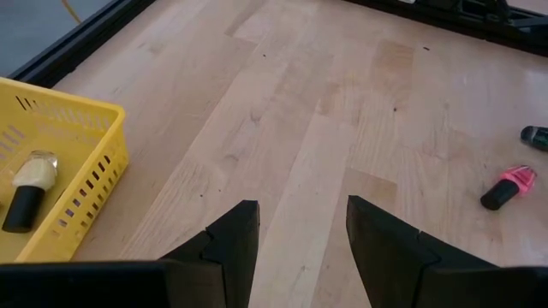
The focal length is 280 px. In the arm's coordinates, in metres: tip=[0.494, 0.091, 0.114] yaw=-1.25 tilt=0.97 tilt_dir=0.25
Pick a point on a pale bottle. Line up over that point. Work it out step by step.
Pale bottle: at (31, 185)
Spot straight below the gripper: (274, 273)
Error right in the image ~ -0.181 m
Error up in the image ~ 0.052 m
Image right, in the arm's axes = (cos(yaw), sin(yaw)) = (cos(-1.25), sin(-1.25)) = (0.315, -0.949)
Image up, in the arm's axes = (-sin(yaw), cos(yaw)) = (0.949, 0.315)
Move = error right * image right + error up * image up = -0.181 * (0.315, -0.949) + 0.052 * (0.949, 0.315) = (-0.008, 0.188) m
Goal = tip + move = (0.494, 0.091) + (-0.008, 0.188) = (0.486, 0.279) m
Distance to move = sqrt((-0.008)**2 + 0.188**2) = 0.188 m
Lined up before moving (within 0.02 m)? 0.188 >= 0.02, so no
